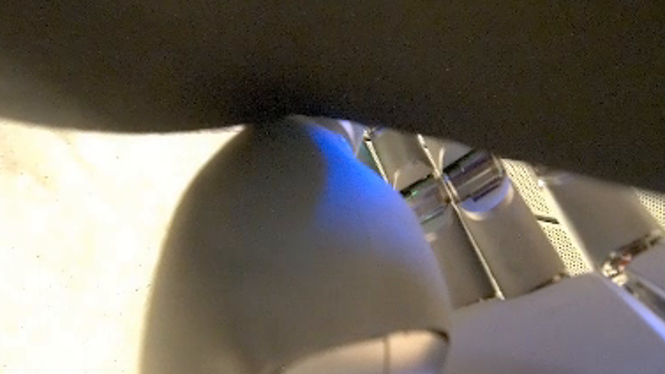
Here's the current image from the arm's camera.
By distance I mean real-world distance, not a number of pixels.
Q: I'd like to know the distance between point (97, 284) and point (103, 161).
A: approx 24.5 centimeters
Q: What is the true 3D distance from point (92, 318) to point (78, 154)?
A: ~32.4 centimeters
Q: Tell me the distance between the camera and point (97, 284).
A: Its depth is about 89.1 centimeters.
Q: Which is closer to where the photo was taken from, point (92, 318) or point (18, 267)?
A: Point (18, 267) is closer to the camera.
